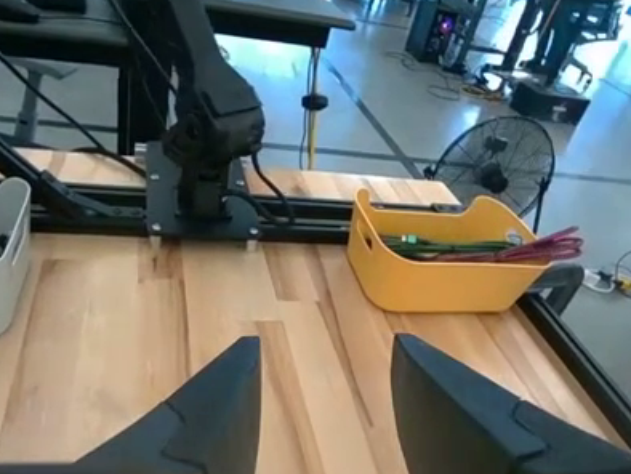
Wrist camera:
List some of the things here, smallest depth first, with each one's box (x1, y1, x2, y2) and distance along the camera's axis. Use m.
1. yellow plastic bin: [348, 189, 549, 312], 0.519 m
2. red cable bundle: [434, 226, 583, 263], 0.548 m
3. green cable bundle: [381, 234, 519, 259], 0.587 m
4. black fan: [424, 117, 556, 216], 2.211 m

